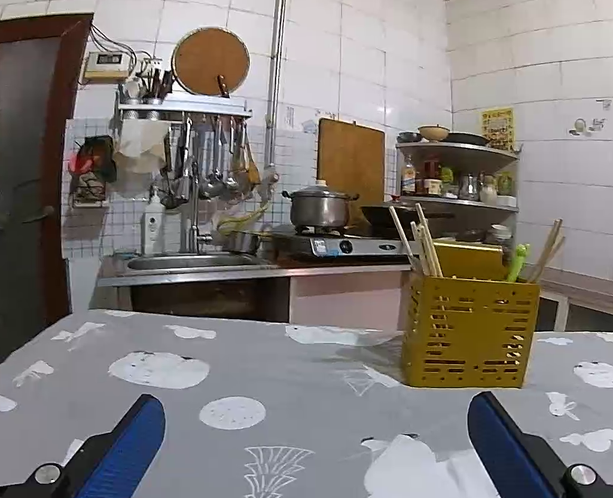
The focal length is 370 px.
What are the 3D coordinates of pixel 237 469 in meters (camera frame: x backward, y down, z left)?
(-0.233, 0.160, 0.052)

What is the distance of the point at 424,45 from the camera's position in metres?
2.207

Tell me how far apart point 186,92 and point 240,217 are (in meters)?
0.645

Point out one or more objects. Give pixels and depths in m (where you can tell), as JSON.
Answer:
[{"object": "pot", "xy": [320, 210], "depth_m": 1.476}, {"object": "brown door", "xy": [9, 183], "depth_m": 1.202}, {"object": "yellow slotted utensil holder", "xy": [470, 332], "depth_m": 0.381}, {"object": "green-tipped utensil", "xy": [518, 263], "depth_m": 0.432}, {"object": "sink counter", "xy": [195, 266]}]

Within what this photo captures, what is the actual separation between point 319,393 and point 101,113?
1537mm

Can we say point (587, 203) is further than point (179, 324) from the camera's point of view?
Yes

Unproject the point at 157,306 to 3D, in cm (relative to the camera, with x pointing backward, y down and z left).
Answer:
(-109.8, 17.4, 47.3)

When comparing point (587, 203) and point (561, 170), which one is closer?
point (587, 203)

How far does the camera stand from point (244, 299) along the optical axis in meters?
1.246

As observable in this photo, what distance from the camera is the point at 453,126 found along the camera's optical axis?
2.379 meters

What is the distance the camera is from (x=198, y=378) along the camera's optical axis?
377 millimetres

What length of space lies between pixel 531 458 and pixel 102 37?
1876mm

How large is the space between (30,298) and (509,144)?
2.696 meters

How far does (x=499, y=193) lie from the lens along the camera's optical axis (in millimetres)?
1977

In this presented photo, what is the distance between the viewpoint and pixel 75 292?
1376mm

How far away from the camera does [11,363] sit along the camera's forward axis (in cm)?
32.8

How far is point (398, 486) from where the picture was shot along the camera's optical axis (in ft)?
0.715
